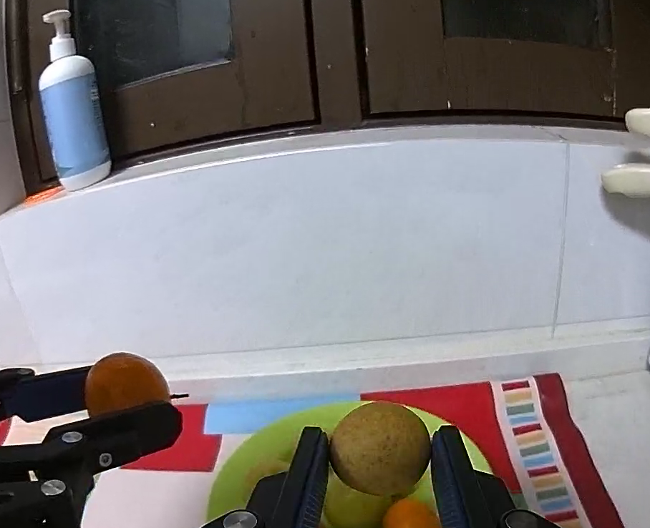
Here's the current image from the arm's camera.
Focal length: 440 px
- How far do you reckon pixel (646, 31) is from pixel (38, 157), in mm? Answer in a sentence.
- I get 695mm.
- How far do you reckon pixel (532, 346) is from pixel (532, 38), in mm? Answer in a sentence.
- I get 314mm.
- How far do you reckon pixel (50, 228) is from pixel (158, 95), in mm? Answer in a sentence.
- I get 173mm.
